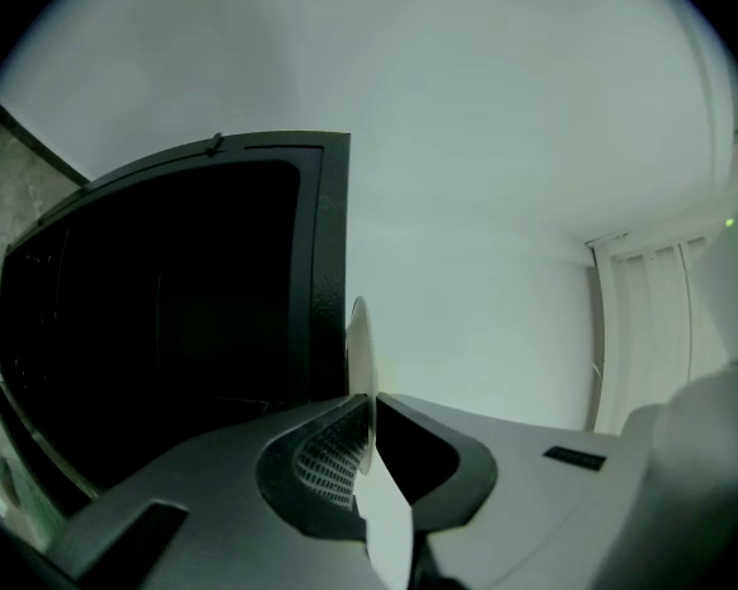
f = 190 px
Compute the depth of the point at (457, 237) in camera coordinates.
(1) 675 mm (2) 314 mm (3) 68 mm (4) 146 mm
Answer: (1) 675 mm
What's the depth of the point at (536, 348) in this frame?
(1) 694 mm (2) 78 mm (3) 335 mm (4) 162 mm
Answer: (1) 694 mm
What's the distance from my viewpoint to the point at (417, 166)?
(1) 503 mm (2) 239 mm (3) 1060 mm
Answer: (1) 503 mm
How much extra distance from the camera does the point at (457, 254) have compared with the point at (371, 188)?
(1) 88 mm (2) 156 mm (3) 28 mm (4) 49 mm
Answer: (1) 88 mm
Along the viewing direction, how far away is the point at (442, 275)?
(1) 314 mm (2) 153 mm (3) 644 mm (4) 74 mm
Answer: (3) 644 mm
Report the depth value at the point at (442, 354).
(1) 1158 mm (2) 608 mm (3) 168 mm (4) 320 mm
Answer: (2) 608 mm
